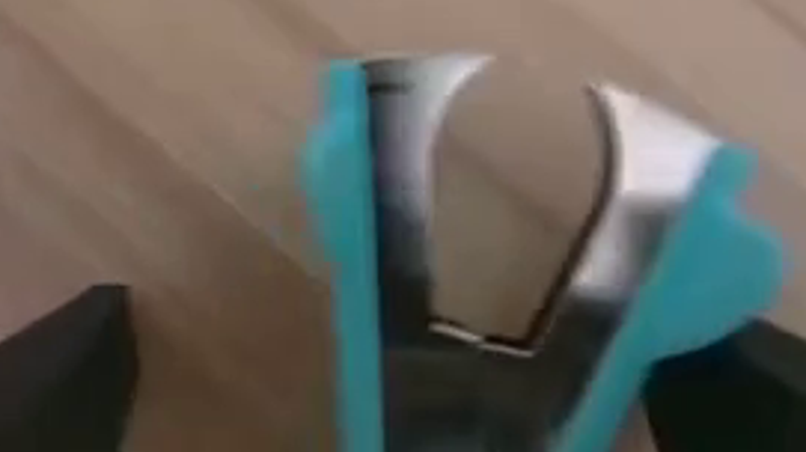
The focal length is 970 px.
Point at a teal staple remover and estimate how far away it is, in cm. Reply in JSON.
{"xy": [480, 417], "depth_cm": 8.3}
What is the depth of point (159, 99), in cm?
11.4
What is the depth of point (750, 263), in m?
0.083
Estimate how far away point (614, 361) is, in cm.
8.3
